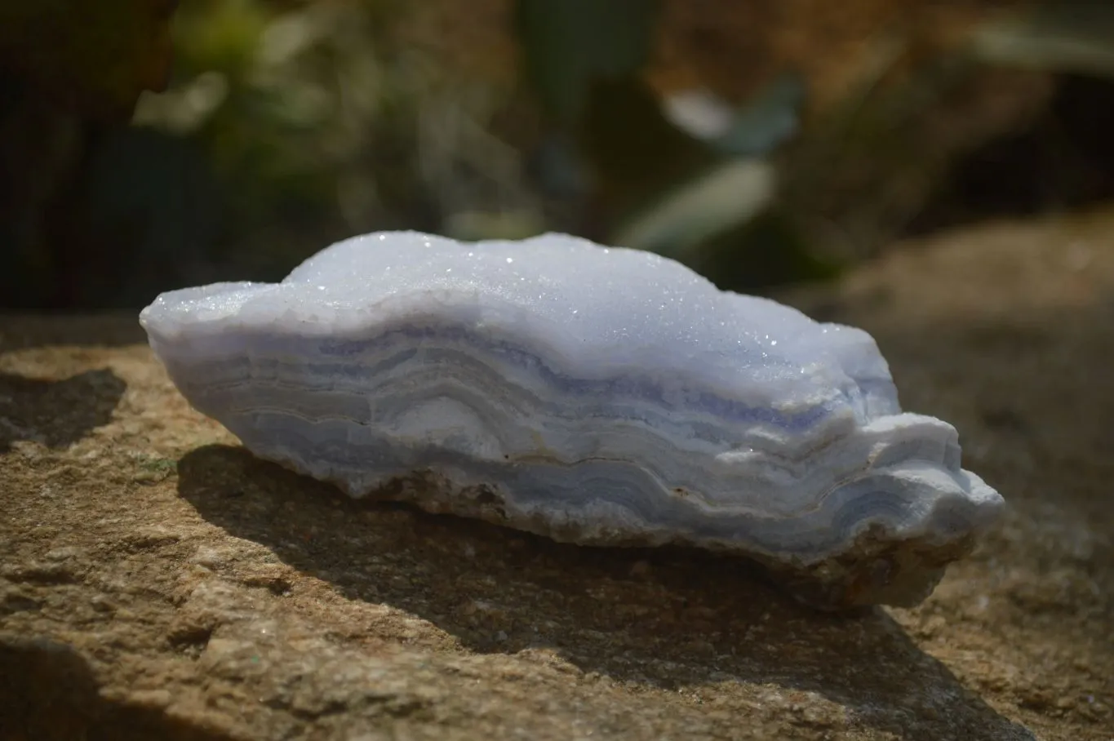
Question: What's the camera depth reading for the blue lace agate specimen seen at (582, 407)?
Answer: 8.2 inches

Question: What's the camera depth reading for the spot at (82, 474)?
Answer: 8.8 inches

Question: What's the camera depth reading for the spot at (543, 490)?
Answer: 8.4 inches

Question: What's the camera depth reading for the spot at (646, 273)?
Answer: 8.7 inches

Question: What's the camera depth reading for the spot at (406, 420)?
Answer: 8.3 inches

